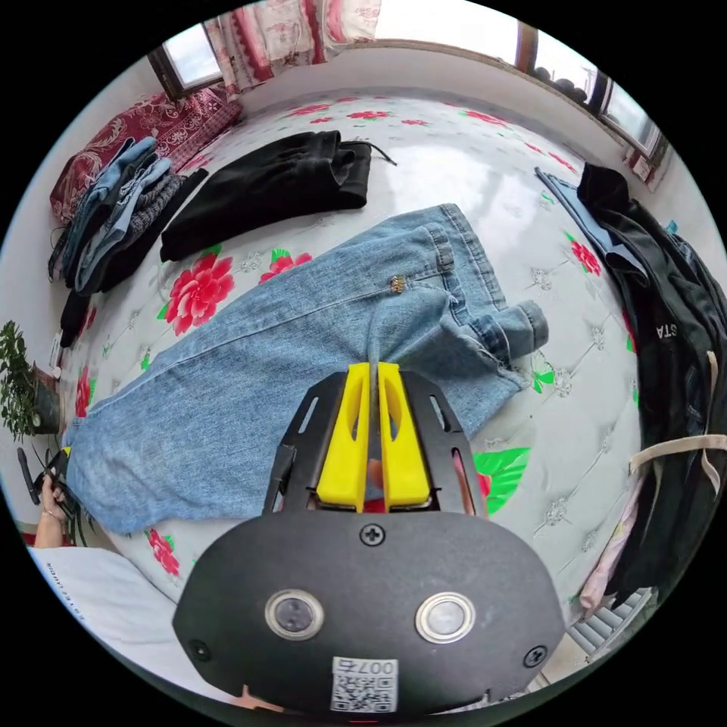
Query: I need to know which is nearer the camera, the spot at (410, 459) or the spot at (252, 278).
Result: the spot at (410, 459)
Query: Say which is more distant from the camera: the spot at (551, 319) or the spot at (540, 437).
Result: the spot at (551, 319)
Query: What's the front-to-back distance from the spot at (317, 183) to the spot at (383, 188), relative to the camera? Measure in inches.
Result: 1.9 inches
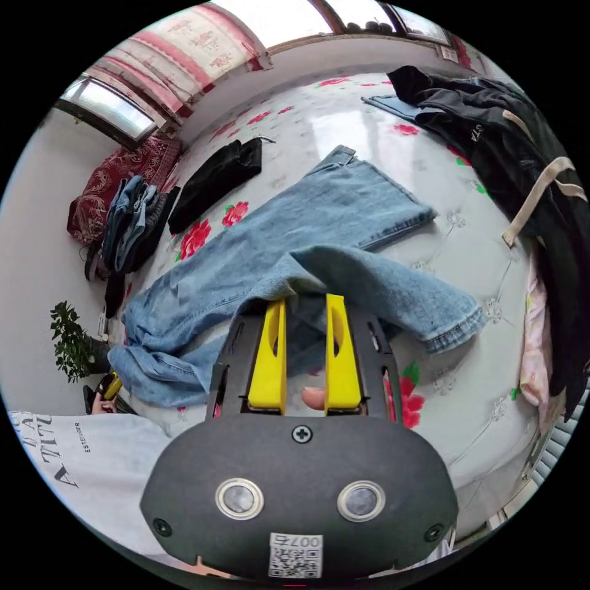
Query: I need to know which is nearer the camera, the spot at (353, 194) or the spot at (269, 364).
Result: the spot at (269, 364)
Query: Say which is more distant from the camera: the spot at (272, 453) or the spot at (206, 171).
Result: the spot at (206, 171)
